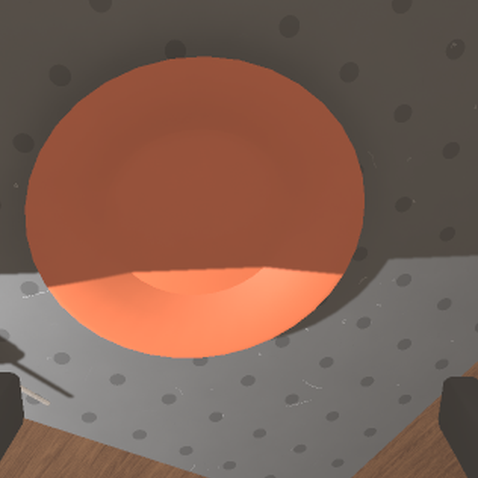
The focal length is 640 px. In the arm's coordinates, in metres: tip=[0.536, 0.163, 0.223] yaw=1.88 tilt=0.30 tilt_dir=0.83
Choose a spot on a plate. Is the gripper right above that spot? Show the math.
Plate: pixel (194, 207)
Where the gripper would land: (164, 65)
Gap right in the image ≈ 0.013 m
Gap up in the image ≈ -0.086 m
Image right, in the arm's axes = (cos(yaw), sin(yaw)) = (cos(1.88), sin(1.88)) = (-0.304, 0.953)
Image up, in the arm's axes = (-sin(yaw), cos(yaw)) = (-0.953, -0.304)
Move = gap right * image right + gap up * image up = 0.013 * (-0.304, 0.953) + (-0.086) * (-0.953, -0.304) = (0.078, 0.039) m
New position = tip + move = (0.536, 0.163) + (0.078, 0.039) = (0.614, 0.202) m
Distance to move = sqrt(0.078^2 + 0.039^2) = 0.087 m
Lined up (within 0.02 m)? 0.087 >= 0.02, so no
